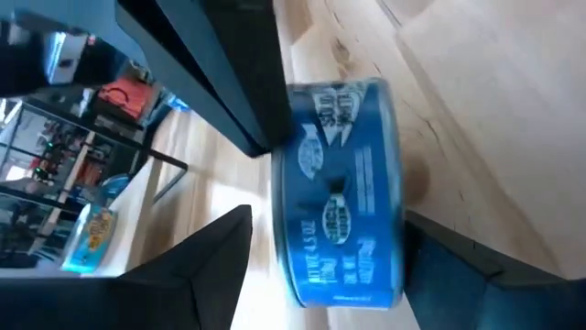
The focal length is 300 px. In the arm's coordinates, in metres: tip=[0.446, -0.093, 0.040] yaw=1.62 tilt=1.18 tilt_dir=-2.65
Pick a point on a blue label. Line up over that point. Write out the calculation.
Blue label: at (342, 214)
Going straight down, the gripper lands at: (394, 253)
Error right in the picture ≈ 0.024 m, ignoring height (the point only appears left of the landing spot because of the viewpoint)
Error up in the picture ≈ -0.013 m, ignoring height (the point only appears above the landing spot because of the viewpoint)
Picture right, in the arm's axes = (cos(yaw), sin(yaw)) = (cos(1.62), sin(1.62)) = (-0.049, 0.999)
Picture up, in the arm's axes = (-sin(yaw), cos(yaw)) = (-0.999, -0.049)
Move = error right · picture right + error up · picture up = 0.024 · (-0.049, 0.999) + (-0.013) · (-0.999, -0.049) = (0.012, 0.025) m
Goal = tip + move = (0.446, -0.093) + (0.012, 0.025) = (0.458, -0.068) m
Length of the move = √(0.012² + 0.025²) = 0.028 m
Lined up already (within 0.02 m)? 0.028 ≥ 0.02, so no
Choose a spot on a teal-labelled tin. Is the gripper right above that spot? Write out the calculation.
Teal-labelled tin: at (86, 247)
Going straight down, the gripper lands at: (394, 253)
Error right in the picture ≈ -0.352 m
Error up in the picture ≈ 0.085 m
Picture right, in the arm's axes = (cos(yaw), sin(yaw)) = (cos(1.62), sin(1.62)) = (-0.049, 0.999)
Picture up, in the arm's axes = (-sin(yaw), cos(yaw)) = (-0.999, -0.049)
Move = error right · picture right + error up · picture up = -0.352 · (-0.049, 0.999) + 0.085 · (-0.999, -0.049) = (-0.068, -0.356) m
Goal = tip + move = (0.446, -0.093) + (-0.068, -0.356) = (0.378, -0.449) m
Length of the move = √((-0.068)² + (-0.356)²) = 0.362 m
Lined up (within 0.02 m)? 0.362 ≥ 0.02, so no
